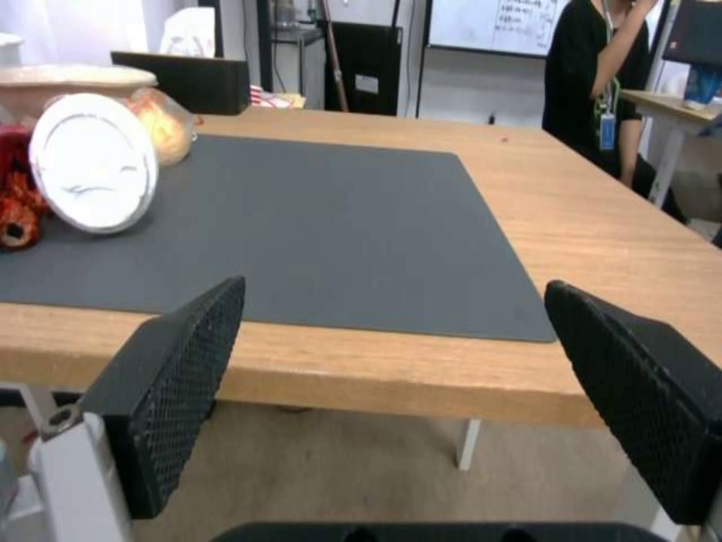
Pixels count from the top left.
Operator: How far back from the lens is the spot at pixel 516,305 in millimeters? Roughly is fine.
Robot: 269 mm
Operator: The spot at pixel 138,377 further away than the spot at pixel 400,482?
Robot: no
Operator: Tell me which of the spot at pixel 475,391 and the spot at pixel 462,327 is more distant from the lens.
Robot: the spot at pixel 462,327
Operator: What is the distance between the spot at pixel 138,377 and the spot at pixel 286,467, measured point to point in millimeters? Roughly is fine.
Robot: 1062 mm
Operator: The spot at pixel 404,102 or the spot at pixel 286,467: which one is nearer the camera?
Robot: the spot at pixel 286,467
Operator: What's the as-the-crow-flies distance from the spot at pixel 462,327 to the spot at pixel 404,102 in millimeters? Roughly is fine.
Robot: 2680 mm
